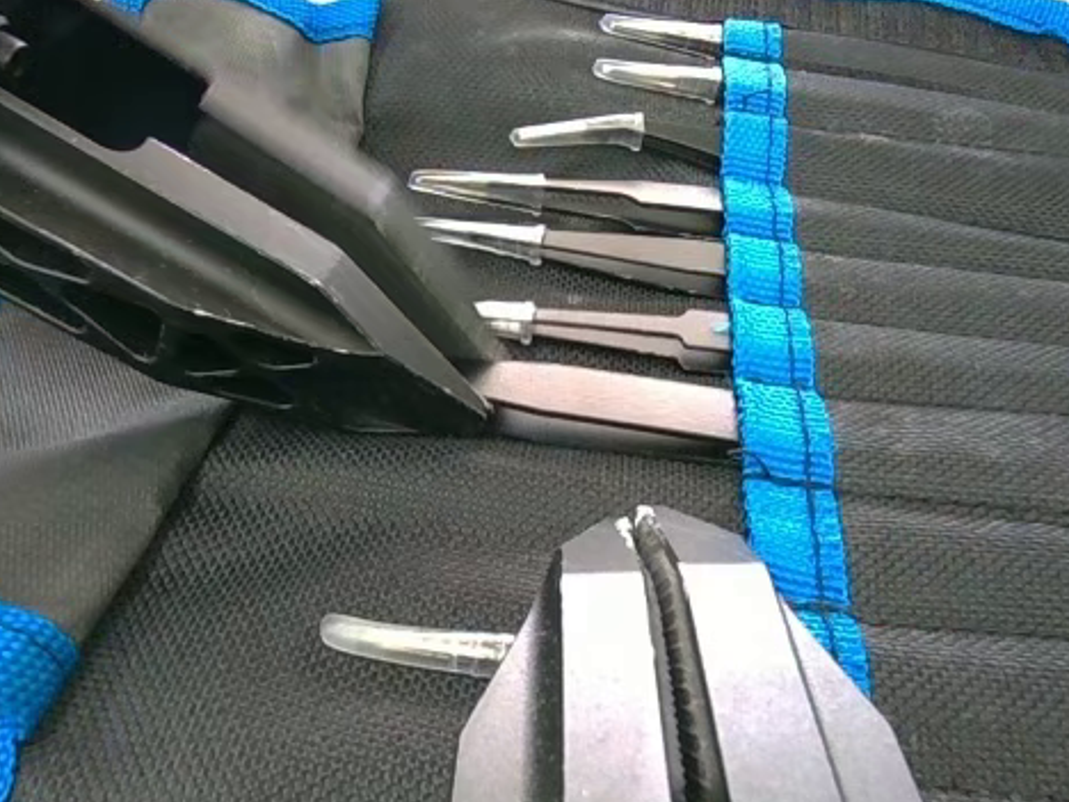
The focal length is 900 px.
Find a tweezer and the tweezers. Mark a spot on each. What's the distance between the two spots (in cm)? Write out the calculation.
Tweezer: at (658, 206), depth: about 16.7 cm
Tweezers: at (690, 339), depth: about 13.3 cm
Difference across the image: about 3.0 cm
Depth difference = 16.7 - 13.3 = 3.4 cm
Total distance = sqrt(difference across the image^2 + depth difference^2) = sqrt(3.0^2 + 3.4^2) = 4.5 cm
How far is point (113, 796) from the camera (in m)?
0.095
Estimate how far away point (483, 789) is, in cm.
6.2
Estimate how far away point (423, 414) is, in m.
0.127
